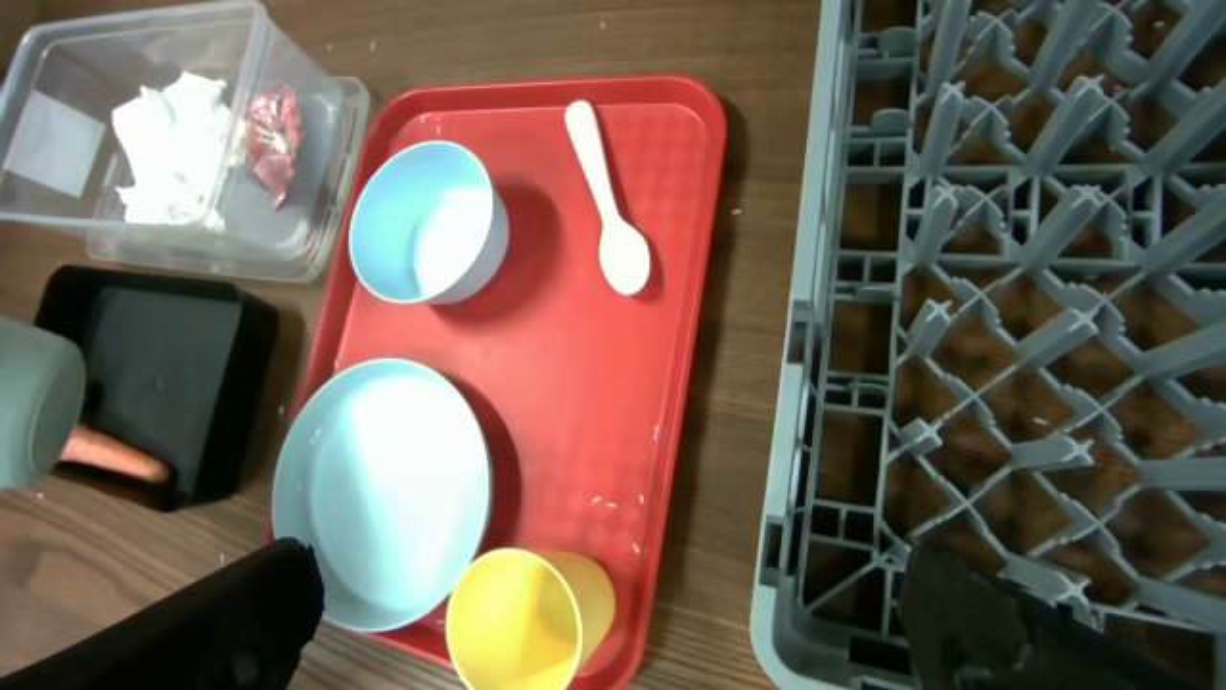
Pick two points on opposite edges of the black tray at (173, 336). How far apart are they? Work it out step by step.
True size: about 19.3 cm
Edges: (114, 494), (168, 276)
Size in the image = sqrt((168 - 114)^2 + (494 - 276)^2) = 225 px
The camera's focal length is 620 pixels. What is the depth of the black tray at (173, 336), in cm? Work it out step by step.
Distance from the camera = focal length * true size / size in the image = 620 * 19.3 / 225 = 53.2 cm
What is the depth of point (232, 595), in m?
0.074
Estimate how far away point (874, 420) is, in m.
0.342
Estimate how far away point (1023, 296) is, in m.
0.328
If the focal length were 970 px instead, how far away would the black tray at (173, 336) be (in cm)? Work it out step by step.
Distance from the camera = focal length * true size / size in the image = 970 * 19.3 / 225 = 83.2 cm
